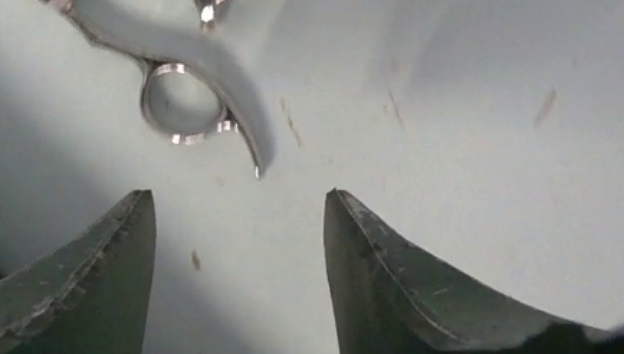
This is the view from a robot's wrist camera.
Is the surface at (370, 323) more in the foreground than the surface at (5, 87)?
yes
Say the depth of the surface at (163, 164). Report lengths in inches. Round it.
~7 inches
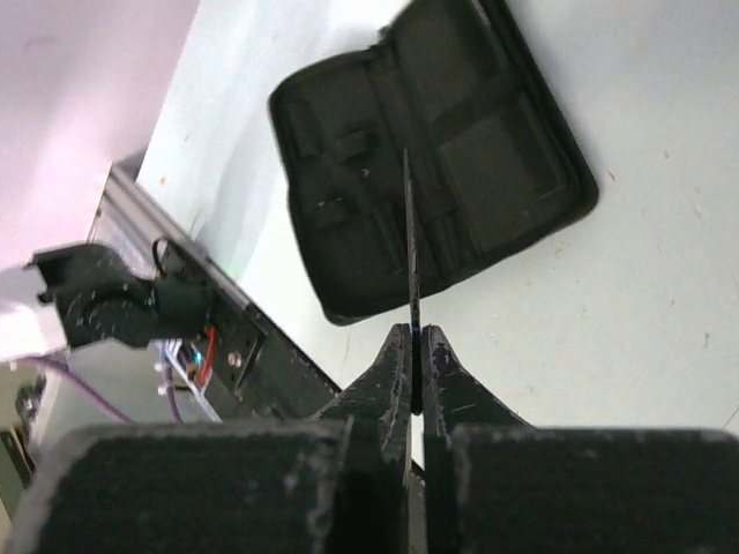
Is the surface at (388, 252) more in the foreground than the surface at (542, 113)?
no
Say the depth of the case at (458, 128). Report lengths in inches. Round it.
~14 inches
